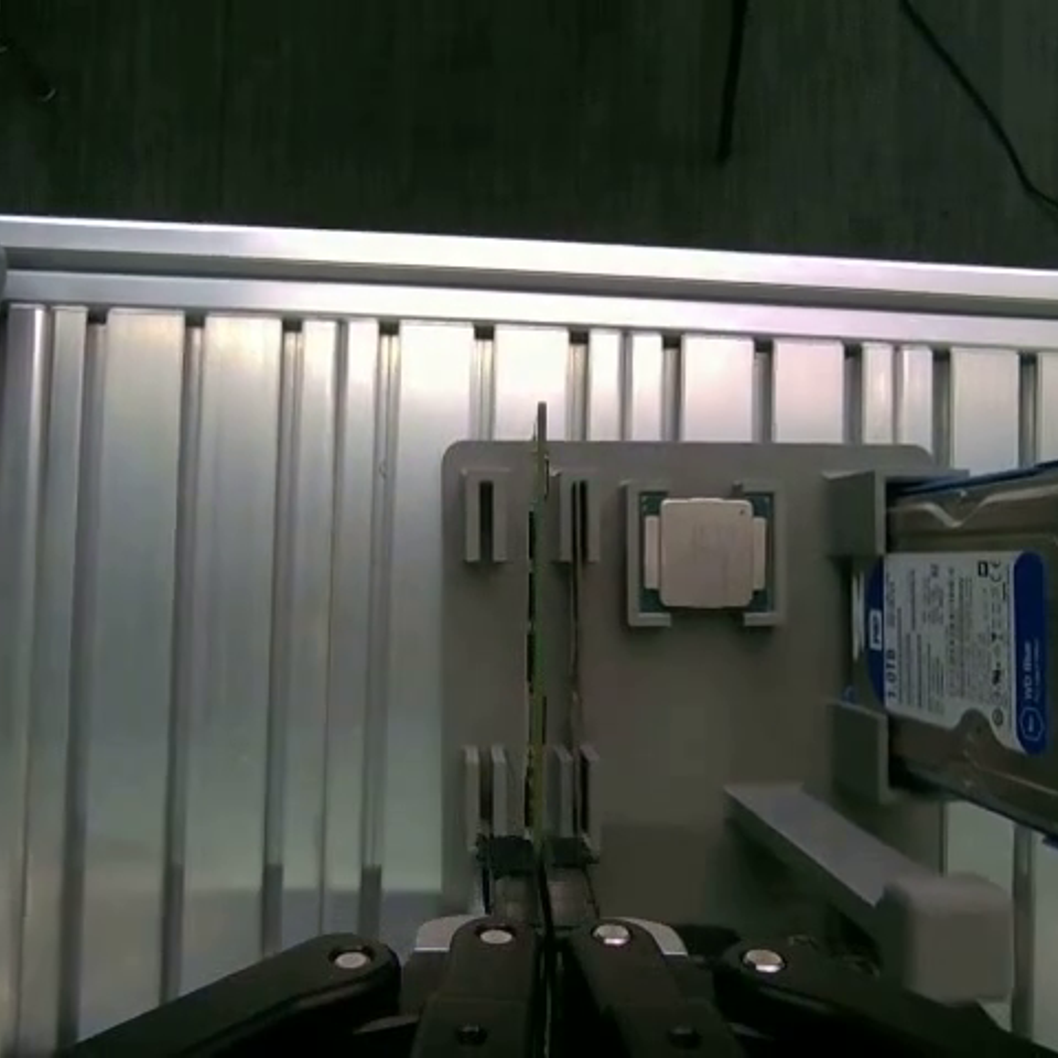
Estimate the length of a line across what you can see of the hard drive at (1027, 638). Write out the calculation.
True span ~ 10.3 cm
Opposite edges: (1027, 472), (1027, 823)
Span in the image = 823 - 472 = 351 px
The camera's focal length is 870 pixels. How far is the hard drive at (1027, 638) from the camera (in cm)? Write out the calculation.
Distance = focal length * true span / span in the image = 870 * 10.3 / 351 = 25.5 cm
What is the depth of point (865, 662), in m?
0.345
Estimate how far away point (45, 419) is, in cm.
35.0
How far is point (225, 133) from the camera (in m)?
1.203
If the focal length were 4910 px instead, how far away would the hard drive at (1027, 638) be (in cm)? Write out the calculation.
Distance = focal length * true span / span in the image = 4910 * 10.3 / 351 = 144.1 cm
